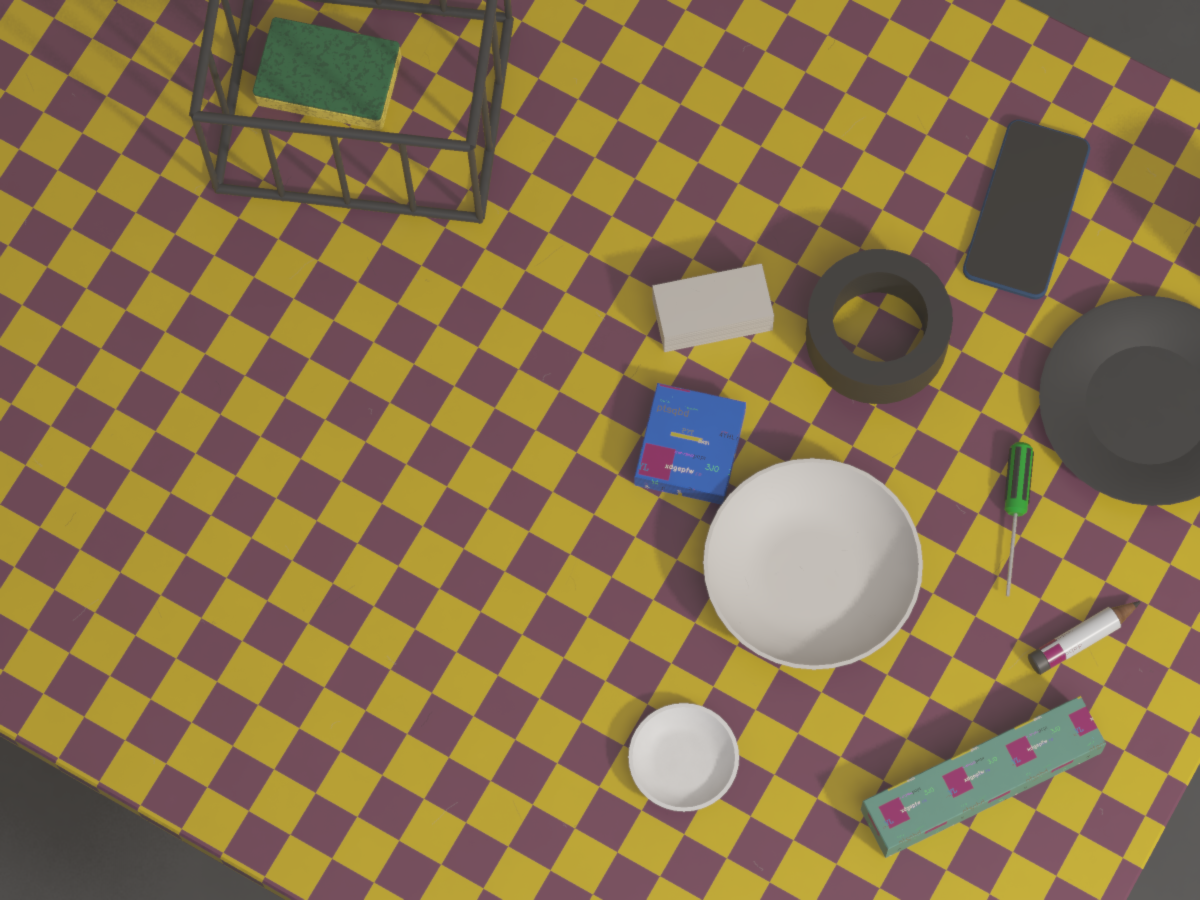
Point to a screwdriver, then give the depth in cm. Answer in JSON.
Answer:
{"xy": [1017, 490], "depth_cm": 290.1}

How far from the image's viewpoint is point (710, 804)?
9.288 feet

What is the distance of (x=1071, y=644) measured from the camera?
2.863 meters

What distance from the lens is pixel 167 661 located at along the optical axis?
2.889 meters

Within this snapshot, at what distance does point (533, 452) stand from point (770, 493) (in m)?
0.195

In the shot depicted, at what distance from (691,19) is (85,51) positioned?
50.6 cm

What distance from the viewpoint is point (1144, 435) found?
2928mm

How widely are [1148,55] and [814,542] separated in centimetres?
126.0

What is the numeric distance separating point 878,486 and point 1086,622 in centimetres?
19.5

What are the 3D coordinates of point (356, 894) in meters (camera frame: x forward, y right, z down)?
(2.831, -0.189, 0.344)

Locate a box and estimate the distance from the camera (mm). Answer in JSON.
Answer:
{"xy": [690, 443], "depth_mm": 2909}

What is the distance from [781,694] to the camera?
2.873 meters

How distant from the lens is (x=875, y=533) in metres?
2.900

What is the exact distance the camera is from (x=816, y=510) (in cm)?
291.1

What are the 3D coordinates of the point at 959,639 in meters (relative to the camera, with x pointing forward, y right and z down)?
(2.884, 0.284, 0.150)

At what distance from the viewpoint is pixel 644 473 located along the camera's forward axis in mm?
2902
